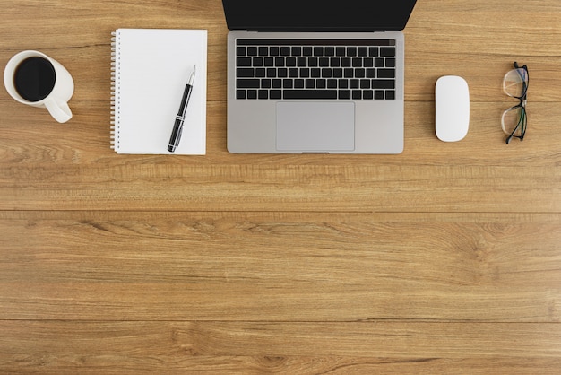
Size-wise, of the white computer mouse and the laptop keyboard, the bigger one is the laptop keyboard.
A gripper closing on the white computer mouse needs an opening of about 57 mm.
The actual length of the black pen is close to 151 mm.
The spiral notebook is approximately 161 mm in width.
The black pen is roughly 11 mm across.
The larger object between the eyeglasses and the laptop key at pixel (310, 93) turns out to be the eyeglasses.
